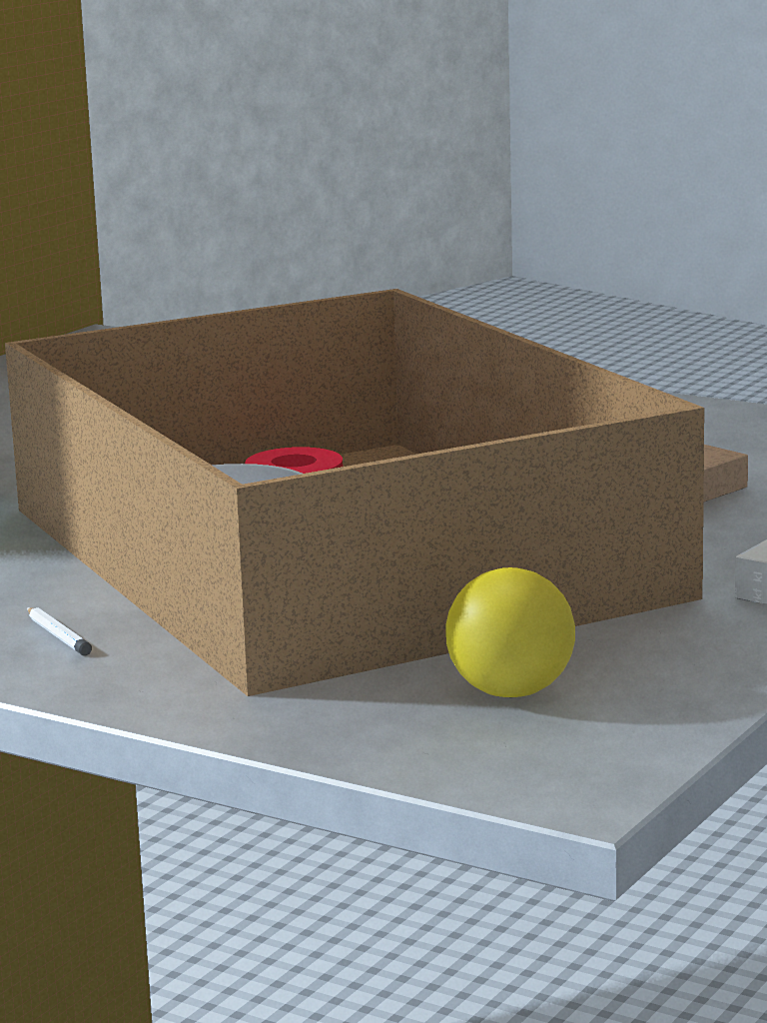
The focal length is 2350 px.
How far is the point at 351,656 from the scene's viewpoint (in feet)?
4.33

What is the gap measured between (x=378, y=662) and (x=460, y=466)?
0.12 meters

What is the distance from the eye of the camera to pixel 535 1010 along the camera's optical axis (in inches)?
102.84

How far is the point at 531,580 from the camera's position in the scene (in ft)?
4.14

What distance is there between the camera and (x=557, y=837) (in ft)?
3.67

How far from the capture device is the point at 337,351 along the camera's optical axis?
171.3 cm

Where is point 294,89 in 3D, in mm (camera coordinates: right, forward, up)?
(-217, 5714, 1026)

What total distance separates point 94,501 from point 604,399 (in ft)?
1.07

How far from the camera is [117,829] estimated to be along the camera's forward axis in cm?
232.3

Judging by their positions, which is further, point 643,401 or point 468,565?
point 643,401

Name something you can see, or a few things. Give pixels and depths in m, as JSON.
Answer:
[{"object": "pencil", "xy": [60, 631], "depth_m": 1.385}]

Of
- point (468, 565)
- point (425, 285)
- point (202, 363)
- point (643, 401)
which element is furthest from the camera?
point (425, 285)

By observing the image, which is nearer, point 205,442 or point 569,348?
point 205,442

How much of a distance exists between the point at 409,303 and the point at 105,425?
1.104 ft

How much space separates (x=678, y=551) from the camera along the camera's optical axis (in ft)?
4.61

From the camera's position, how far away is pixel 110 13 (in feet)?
17.46

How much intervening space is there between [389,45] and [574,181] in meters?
0.60

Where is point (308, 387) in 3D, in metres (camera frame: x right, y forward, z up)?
(-0.055, 1.710, 0.090)
